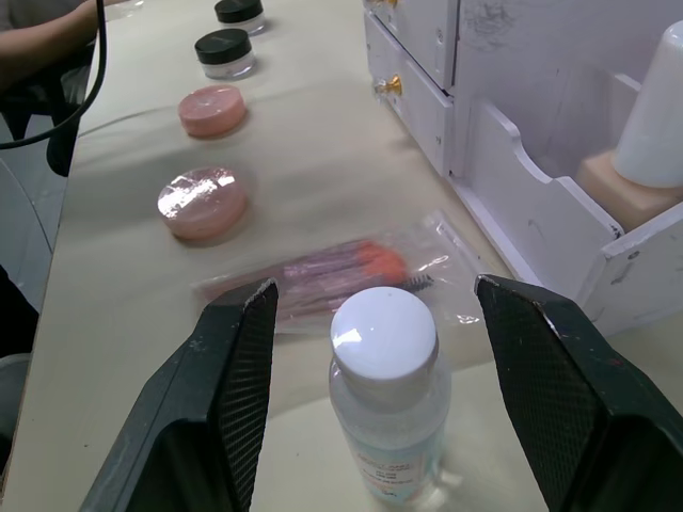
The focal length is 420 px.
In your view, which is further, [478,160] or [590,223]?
[478,160]

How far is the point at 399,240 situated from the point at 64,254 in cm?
21.5

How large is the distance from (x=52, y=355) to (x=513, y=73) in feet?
0.907

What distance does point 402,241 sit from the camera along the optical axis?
234 millimetres

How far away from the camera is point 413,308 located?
9.3cm

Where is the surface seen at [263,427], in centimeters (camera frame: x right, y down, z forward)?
(-1.7, 3.7, 8.9)

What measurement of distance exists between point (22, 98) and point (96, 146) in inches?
28.38

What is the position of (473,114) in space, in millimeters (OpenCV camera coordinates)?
(65, -69, 208)

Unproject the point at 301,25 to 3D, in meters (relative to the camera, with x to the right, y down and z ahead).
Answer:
(-0.045, -0.251, 0.458)

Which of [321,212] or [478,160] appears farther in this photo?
[321,212]

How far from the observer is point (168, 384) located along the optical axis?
63mm

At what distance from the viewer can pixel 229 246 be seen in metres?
0.252

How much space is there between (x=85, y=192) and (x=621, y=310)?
34.3 cm

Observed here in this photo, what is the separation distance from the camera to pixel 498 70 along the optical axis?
0.199 meters

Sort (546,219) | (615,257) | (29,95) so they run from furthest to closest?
(29,95), (546,219), (615,257)

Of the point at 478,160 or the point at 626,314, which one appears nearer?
the point at 626,314

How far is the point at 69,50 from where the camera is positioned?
80.0cm

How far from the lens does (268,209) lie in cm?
26.9

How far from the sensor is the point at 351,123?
318mm

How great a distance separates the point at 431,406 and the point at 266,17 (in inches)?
20.10

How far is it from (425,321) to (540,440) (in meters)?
0.030

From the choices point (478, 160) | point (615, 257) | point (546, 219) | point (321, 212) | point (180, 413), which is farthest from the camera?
point (321, 212)

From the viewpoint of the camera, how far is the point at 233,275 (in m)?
0.236
